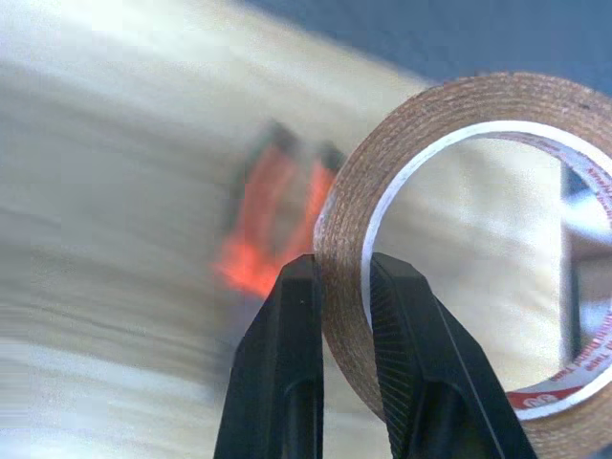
> Quick one: depth of the tape near (x=448, y=124)? Round it.
Approximately 10 centimetres.
> Distance, the surface at (x=594, y=132) to the tape near (x=448, y=124)? Round it.
approx 4 centimetres
> the depth at the surface at (x=375, y=218)? Round it.
Somewhere near 10 centimetres.
> What is the Euclidean distance between the surface at (x=501, y=100) and the surface at (x=321, y=272)? Round it.
Estimated: 7 centimetres.
> At what distance from the camera does the surface at (x=401, y=306) appear? Round it.
It's about 7 centimetres away.
